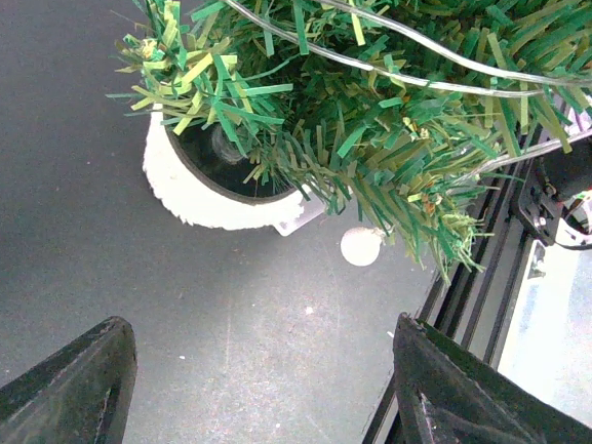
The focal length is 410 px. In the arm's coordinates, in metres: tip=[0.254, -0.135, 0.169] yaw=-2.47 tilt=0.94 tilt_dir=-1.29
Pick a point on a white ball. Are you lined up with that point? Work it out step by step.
White ball: at (360, 241)
Spot straight below the gripper: (138, 357)
Gap right in the image ~ 0.169 m
Gap up in the image ~ 0.093 m
Image right, in the arm's axes = (cos(yaw), sin(yaw)) = (cos(-2.47), sin(-2.47)) = (-0.783, -0.622)
Image up, in the arm's axes = (-sin(yaw), cos(yaw)) = (0.622, -0.783)
Move = gap right * image right + gap up * image up = 0.169 * (-0.783, -0.622) + 0.093 * (0.622, -0.783) = (-0.074, -0.178) m
Goal = tip + move = (0.254, -0.135) + (-0.074, -0.178) = (0.180, -0.313) m
Distance to move = sqrt((-0.074)**2 + (-0.178)**2) = 0.193 m
Lined up (within 0.02 m)? 0.193 >= 0.02, so no
